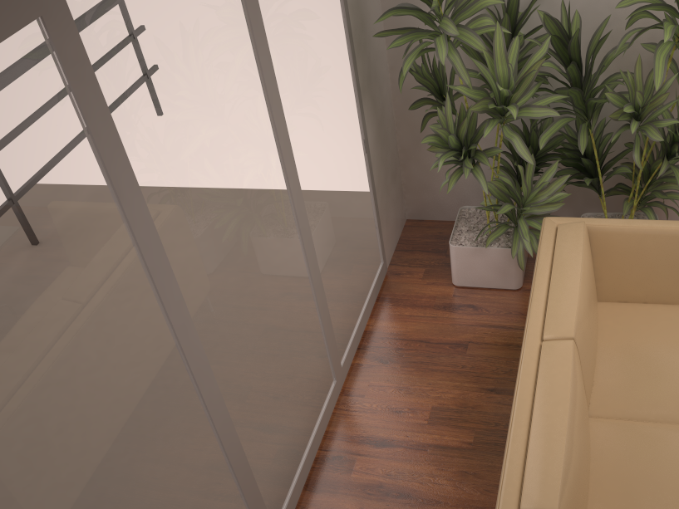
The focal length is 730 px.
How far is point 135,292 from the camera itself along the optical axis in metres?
2.11

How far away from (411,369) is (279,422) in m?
1.06

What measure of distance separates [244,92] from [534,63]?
4.67 ft

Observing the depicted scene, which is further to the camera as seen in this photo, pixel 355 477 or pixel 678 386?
pixel 355 477

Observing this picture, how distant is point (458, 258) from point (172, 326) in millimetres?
2389

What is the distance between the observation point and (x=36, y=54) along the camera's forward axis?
5.67 ft

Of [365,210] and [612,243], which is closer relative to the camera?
[612,243]

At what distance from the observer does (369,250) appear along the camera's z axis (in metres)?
4.29

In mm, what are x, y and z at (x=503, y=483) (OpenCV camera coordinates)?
(544, 761, 2367)

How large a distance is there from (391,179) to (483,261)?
83 centimetres

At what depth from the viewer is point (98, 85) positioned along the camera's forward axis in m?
1.93

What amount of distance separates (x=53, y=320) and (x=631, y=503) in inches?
83.4

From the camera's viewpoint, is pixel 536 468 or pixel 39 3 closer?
pixel 39 3

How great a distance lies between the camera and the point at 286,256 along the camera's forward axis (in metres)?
3.13

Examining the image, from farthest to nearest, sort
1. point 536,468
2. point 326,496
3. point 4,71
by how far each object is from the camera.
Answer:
point 326,496, point 536,468, point 4,71

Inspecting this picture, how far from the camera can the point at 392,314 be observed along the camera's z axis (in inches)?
172

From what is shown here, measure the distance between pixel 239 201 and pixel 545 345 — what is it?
4.23ft

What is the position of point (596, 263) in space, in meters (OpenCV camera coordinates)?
(1.23, 0.04, 3.50)

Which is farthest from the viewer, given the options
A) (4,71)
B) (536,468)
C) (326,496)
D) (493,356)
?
(493,356)

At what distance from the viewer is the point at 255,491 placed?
291cm

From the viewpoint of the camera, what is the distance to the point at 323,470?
11.5ft

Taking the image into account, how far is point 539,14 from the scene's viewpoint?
3.76 m

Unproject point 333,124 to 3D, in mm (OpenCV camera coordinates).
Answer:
(-26, -622, 3621)
